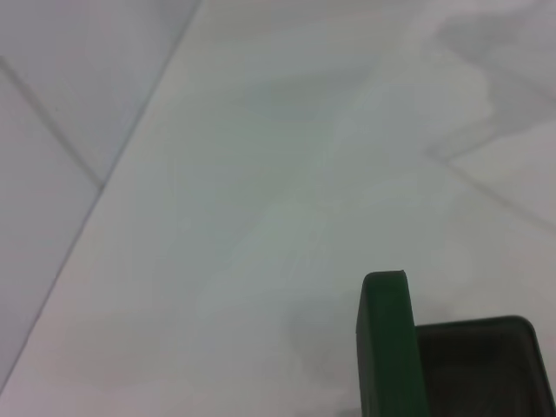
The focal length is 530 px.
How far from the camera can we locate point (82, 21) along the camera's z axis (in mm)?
529

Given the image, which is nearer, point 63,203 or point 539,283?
point 539,283

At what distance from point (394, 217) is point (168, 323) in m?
0.187

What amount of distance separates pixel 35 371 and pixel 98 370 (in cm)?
5.9

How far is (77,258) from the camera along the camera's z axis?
1.584ft

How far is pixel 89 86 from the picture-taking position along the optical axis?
53.1 cm

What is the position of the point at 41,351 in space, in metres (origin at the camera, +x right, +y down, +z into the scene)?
(-0.184, 0.112, 0.426)

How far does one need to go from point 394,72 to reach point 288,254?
21.7 cm

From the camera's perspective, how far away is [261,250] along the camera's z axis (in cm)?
41.6

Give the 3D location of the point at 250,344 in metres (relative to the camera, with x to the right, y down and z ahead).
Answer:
(-0.015, 0.092, 0.366)

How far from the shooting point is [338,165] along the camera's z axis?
0.448 m

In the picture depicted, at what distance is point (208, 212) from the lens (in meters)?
0.465

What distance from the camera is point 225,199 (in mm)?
468

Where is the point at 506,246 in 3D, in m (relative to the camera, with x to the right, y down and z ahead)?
(0.152, 0.023, 0.348)

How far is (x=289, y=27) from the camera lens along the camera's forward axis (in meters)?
0.620

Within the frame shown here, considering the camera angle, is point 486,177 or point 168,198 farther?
point 168,198

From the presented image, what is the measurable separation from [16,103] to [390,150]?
31.4cm

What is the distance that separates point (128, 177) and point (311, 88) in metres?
0.206

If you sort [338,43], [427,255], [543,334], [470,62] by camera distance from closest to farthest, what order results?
[543,334] → [427,255] → [470,62] → [338,43]

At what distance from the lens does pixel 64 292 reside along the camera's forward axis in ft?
1.512

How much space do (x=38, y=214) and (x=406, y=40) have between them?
0.381 metres

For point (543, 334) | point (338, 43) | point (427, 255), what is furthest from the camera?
point (338, 43)

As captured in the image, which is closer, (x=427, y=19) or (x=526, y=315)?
(x=526, y=315)
